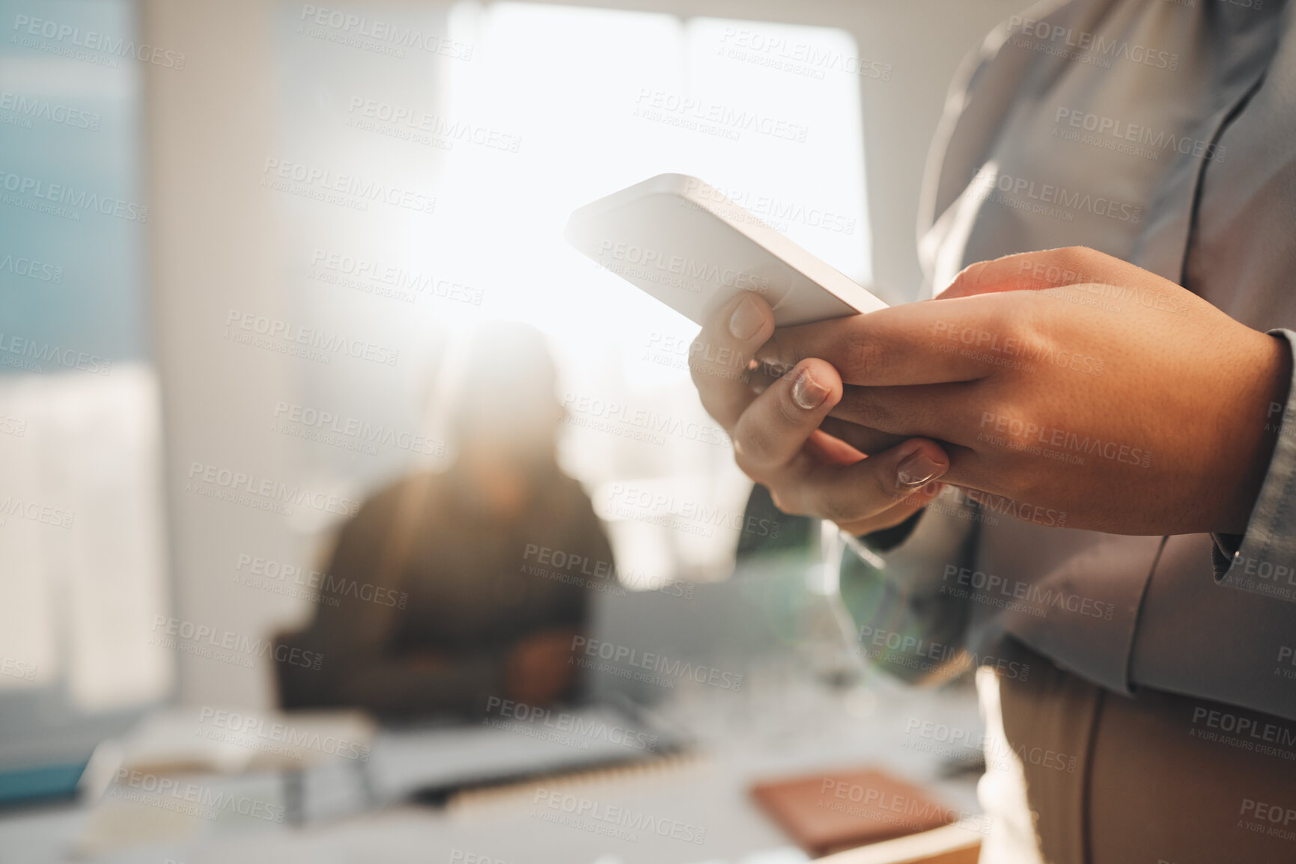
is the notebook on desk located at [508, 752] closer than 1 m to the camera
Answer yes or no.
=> yes
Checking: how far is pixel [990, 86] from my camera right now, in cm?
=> 40.7 cm
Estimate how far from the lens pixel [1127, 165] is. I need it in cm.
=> 36.8 cm
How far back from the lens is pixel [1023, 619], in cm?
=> 35.9 cm
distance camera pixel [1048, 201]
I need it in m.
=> 0.367 m
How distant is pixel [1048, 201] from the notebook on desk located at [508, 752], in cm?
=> 59.6 cm
